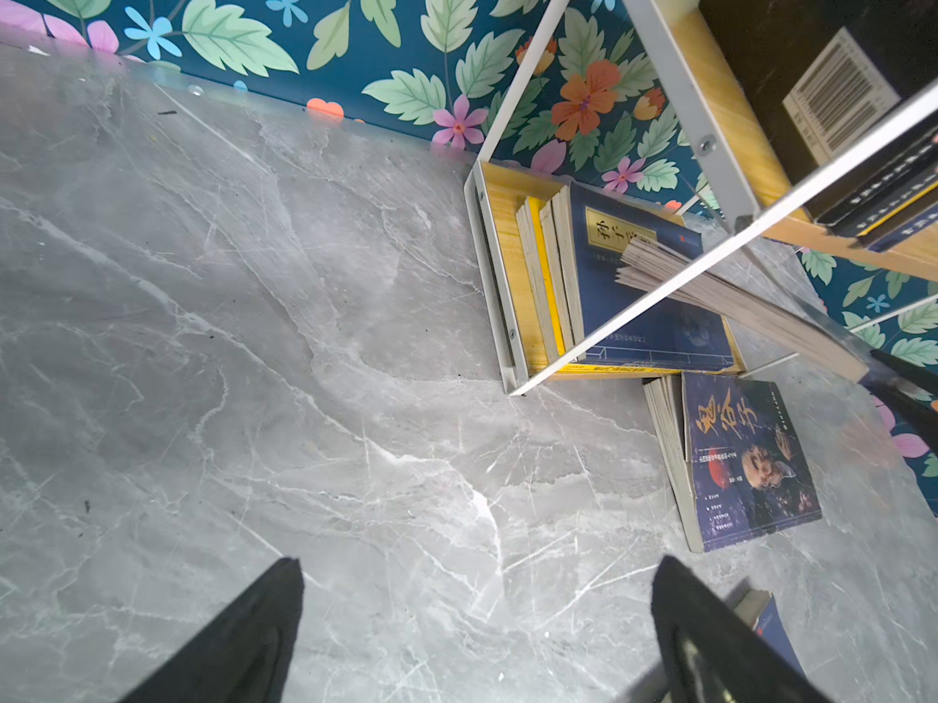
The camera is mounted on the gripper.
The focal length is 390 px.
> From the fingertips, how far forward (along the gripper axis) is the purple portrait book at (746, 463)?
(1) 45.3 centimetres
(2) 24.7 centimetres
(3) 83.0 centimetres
(2) 24.7 centimetres
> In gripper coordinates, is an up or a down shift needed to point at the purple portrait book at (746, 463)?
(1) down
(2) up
(1) down
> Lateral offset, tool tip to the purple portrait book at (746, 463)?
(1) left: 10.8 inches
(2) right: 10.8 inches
(2) right: 10.8 inches
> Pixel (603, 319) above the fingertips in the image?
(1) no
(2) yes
(2) yes
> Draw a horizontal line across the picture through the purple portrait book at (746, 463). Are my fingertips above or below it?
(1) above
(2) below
(2) below
